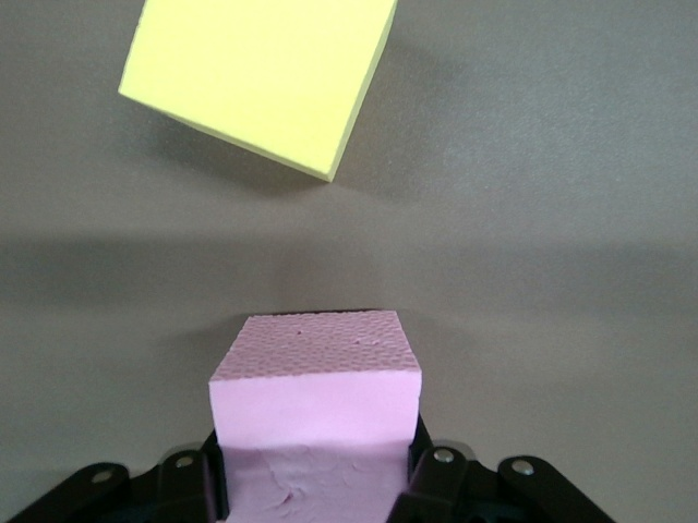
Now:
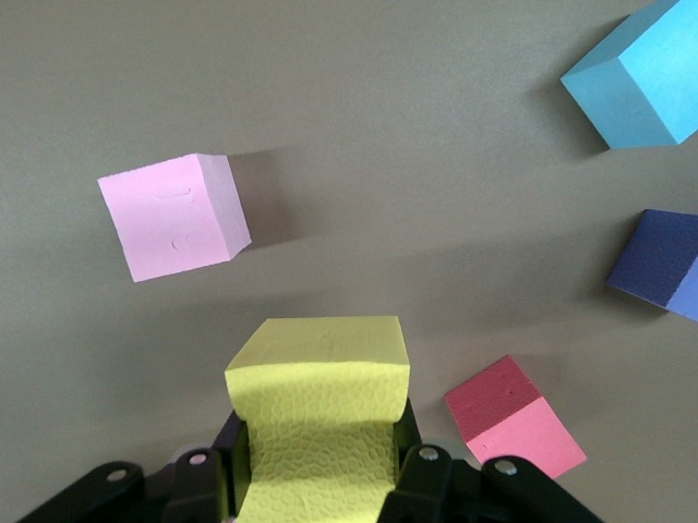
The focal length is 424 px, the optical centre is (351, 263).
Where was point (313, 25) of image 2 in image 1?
out of view
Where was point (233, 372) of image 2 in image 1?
moved
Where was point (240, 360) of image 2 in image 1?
moved
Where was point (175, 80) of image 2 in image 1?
out of view
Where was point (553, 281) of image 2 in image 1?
out of view
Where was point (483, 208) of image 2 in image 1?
out of view
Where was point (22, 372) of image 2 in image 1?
out of view
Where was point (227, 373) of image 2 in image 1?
moved
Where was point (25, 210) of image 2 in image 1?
out of view
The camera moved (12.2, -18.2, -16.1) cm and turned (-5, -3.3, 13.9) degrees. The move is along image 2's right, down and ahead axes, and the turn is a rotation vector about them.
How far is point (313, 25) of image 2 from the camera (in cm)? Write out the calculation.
In image 1: out of view, so can't triangulate
Depth by eye: about 26.7 cm
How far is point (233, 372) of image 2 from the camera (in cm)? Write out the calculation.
In image 1: it moved, so can't triangulate
Depth by eye: about 13.1 cm
